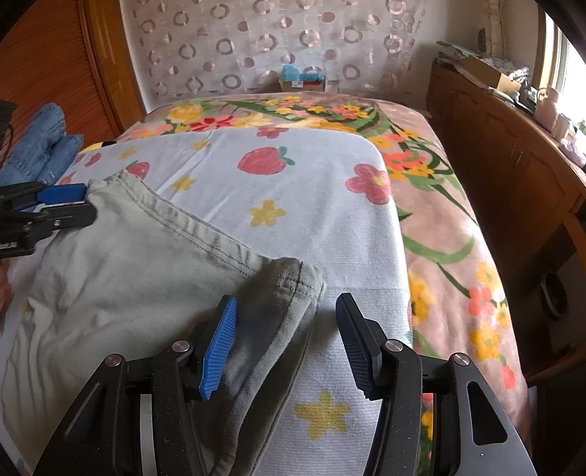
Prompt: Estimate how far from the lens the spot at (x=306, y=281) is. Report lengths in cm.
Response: I'd estimate 11.7 cm.

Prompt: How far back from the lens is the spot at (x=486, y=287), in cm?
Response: Maybe 38.5 cm.

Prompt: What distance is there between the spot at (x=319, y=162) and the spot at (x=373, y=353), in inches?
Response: That's roughly 6.9 in.

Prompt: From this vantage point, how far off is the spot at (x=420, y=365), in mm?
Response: 63 mm, roughly.

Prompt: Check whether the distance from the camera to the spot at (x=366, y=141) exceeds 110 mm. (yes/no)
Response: yes

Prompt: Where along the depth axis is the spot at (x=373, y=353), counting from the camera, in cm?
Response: Roughly 7.2 cm from the viewpoint.

